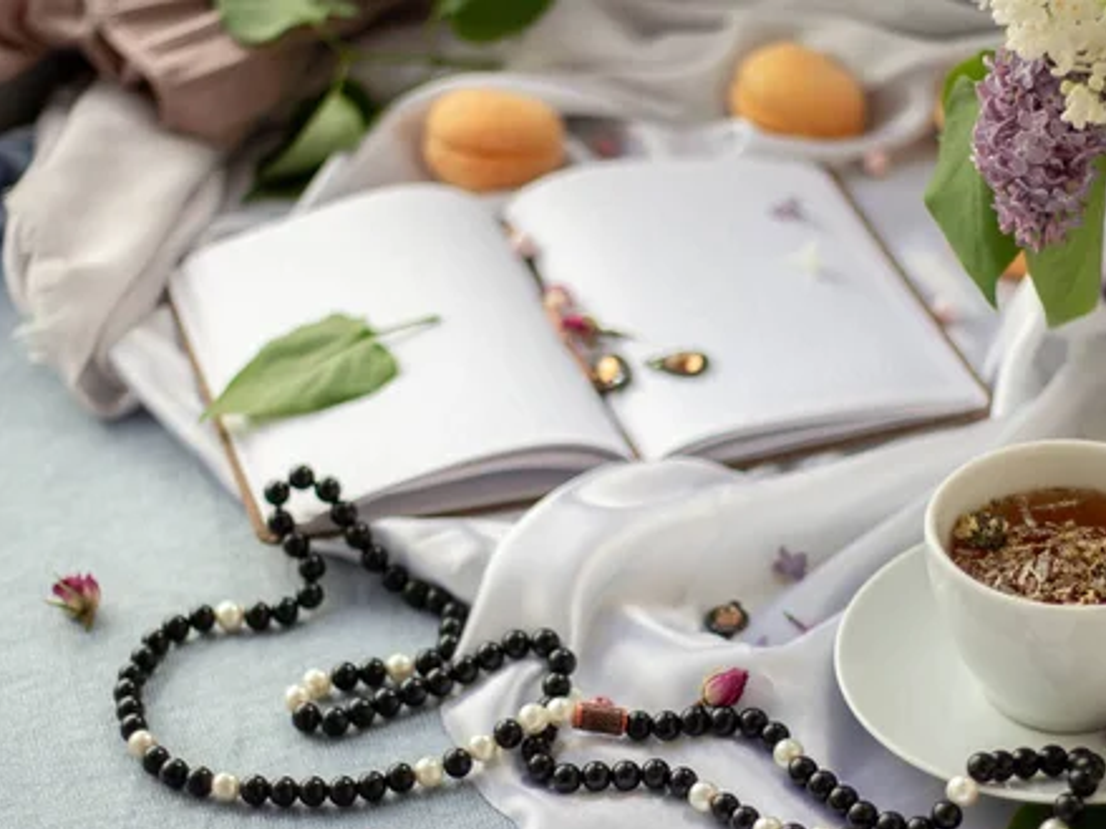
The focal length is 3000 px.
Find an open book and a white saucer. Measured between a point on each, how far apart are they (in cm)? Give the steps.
Open book: pixel (510, 359), depth ≈ 113.5 cm
White saucer: pixel (966, 724), depth ≈ 96.9 cm
Gap in the image plane ≈ 20.2 cm
Depth gap = 113.5 - 96.9 = 16.6 cm
Distance = √(gap in the image plane² + depth gap²) = √(20.2² + 16.6²) = 26.1 cm
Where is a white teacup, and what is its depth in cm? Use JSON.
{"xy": [1079, 636], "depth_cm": 91.6}
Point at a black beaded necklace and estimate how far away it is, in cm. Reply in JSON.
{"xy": [553, 716], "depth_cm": 99.8}
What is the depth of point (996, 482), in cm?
97.1
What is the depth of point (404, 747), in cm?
100.9
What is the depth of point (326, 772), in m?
1.00
